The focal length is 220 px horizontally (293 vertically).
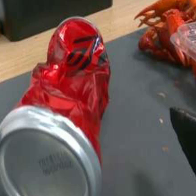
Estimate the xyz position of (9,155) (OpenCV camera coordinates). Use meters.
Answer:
(-0.049, 0.024, 0.114)

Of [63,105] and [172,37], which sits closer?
[63,105]

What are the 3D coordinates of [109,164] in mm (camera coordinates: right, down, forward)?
(8, 36, 162)

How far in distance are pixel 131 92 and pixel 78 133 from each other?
13.5 centimetres

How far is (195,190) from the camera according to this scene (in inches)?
5.66

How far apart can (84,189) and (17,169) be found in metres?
0.038

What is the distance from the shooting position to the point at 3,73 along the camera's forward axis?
296 millimetres

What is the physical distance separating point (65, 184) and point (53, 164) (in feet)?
0.037

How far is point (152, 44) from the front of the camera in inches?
10.83

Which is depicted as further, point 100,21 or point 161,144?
point 100,21

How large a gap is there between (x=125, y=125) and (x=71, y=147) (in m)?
0.097

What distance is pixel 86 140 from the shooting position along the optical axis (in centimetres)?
10.7

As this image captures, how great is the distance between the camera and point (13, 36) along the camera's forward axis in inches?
14.75

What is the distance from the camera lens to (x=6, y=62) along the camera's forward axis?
1.053 feet

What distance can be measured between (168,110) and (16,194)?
0.140 metres

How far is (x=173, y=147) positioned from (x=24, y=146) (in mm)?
112

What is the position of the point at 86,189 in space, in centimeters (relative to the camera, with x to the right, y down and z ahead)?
(-0.6, 3.5, 11.3)

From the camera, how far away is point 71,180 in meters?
0.113

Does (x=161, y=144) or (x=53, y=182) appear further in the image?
(x=161, y=144)

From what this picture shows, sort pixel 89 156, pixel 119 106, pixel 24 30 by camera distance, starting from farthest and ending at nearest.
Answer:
pixel 24 30 → pixel 119 106 → pixel 89 156

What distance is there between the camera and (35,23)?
38.5 cm

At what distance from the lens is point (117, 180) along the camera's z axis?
0.151 meters

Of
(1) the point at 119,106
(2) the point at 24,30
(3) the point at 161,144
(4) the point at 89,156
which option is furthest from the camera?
(2) the point at 24,30
